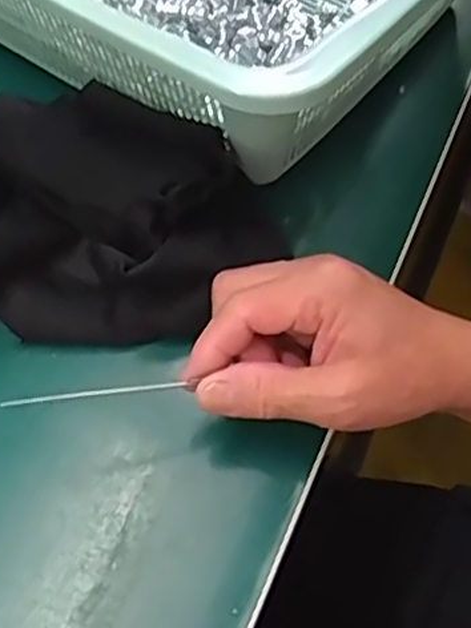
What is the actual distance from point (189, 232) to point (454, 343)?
0.140 metres

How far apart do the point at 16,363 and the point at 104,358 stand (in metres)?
0.046

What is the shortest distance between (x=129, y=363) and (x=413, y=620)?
298mm

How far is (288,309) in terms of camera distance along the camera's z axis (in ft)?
1.104

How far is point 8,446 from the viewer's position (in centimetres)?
38.4

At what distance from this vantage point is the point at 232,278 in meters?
0.363

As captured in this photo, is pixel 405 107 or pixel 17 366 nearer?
pixel 17 366

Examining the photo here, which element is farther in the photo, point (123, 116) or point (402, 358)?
point (123, 116)

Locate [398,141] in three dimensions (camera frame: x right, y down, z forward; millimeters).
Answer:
(117, -123, 537)

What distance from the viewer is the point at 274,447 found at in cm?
36.3

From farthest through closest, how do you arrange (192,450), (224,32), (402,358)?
(224,32), (192,450), (402,358)

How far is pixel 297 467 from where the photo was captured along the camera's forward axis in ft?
1.184

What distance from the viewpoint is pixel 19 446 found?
38.4cm

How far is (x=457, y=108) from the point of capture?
0.559 meters

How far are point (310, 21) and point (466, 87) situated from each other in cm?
13.0

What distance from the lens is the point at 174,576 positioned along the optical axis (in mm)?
349

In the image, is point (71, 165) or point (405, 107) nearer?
point (71, 165)

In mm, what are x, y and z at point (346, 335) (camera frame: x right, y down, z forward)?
(49, 10, 332)

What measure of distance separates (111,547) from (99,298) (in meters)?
0.128

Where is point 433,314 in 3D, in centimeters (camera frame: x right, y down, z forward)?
(9.3, 0.0, 35.4)

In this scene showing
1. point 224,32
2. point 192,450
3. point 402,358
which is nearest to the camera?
point 402,358

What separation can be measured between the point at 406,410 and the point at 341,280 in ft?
0.216

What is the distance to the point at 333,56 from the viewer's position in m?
0.370
